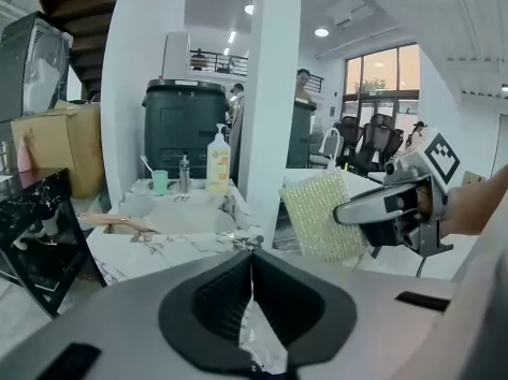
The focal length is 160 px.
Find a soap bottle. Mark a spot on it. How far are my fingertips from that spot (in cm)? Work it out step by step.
Where the fingertips would meet: at (258, 247), depth ≈ 11.0 cm
Soap bottle: at (219, 150), depth ≈ 67.6 cm
Forward = object depth - fingertip depth = 67.6 - 11.0 = 56.6 cm
Right of the fingertips ≈ -12.3 cm
Down from the fingertips ≈ -14.5 cm
Distance = √(forward² + right² + down²) = √(56.6² + (-12.3)² + (-14.5)²) = 59.7 cm
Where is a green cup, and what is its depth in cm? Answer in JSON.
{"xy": [160, 176], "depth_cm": 65.2}
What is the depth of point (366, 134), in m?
2.053
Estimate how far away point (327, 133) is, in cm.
101.2
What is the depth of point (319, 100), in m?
6.556
